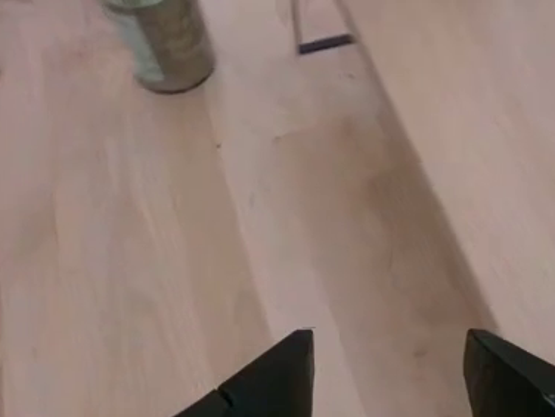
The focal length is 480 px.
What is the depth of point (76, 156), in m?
0.414
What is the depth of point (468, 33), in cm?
26.8
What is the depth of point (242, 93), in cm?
44.3
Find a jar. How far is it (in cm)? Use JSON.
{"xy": [158, 21], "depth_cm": 37.8}
